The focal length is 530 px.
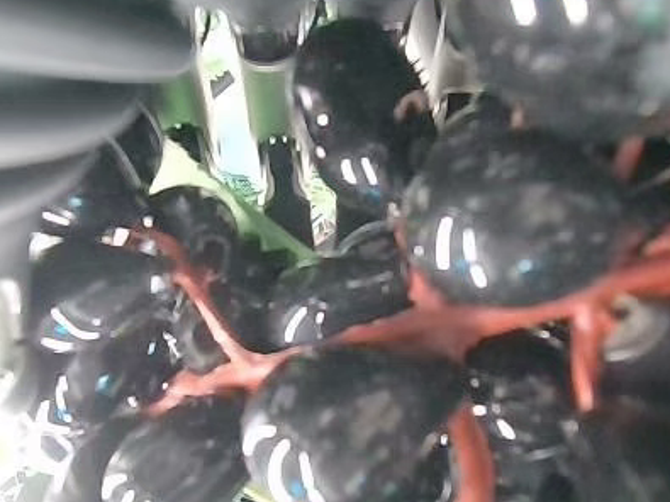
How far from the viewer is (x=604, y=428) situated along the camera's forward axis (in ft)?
0.17

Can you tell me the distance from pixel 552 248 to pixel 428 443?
0.076 ft

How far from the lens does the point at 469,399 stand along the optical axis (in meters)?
0.06

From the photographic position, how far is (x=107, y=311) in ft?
0.24

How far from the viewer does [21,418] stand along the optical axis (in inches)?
2.82

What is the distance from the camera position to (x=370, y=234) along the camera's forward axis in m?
0.07

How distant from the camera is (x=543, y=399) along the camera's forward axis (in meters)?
0.06

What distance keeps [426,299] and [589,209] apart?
2.1 cm

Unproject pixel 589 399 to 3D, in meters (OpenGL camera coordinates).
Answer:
(0.026, -0.015, -0.057)

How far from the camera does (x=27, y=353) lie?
2.78 inches

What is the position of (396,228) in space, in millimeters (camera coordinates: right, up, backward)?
(7, 3, -65)

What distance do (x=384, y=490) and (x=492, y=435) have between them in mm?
15

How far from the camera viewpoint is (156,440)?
0.07 m

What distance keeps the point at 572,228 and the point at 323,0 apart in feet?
0.13

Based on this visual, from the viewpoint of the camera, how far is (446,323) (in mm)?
62

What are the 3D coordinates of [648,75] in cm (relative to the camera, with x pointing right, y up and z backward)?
(2.3, 1.3, -4.2)
